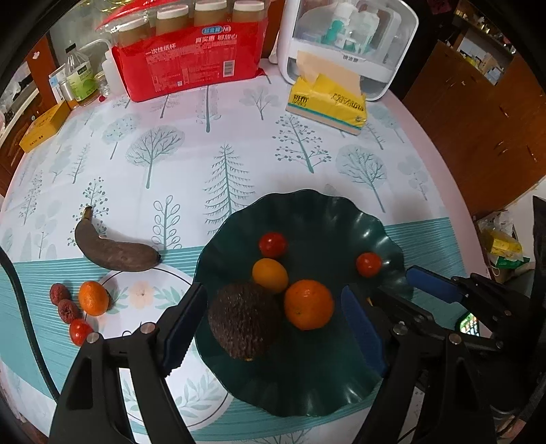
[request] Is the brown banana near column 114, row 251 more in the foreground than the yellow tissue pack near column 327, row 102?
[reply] Yes
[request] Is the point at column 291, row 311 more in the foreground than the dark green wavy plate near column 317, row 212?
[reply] Yes
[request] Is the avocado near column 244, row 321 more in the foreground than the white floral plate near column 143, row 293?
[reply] Yes
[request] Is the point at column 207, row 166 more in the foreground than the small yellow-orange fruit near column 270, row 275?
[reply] No
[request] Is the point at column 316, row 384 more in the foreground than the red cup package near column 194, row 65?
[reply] Yes
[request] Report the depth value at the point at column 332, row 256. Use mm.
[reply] About 224 mm
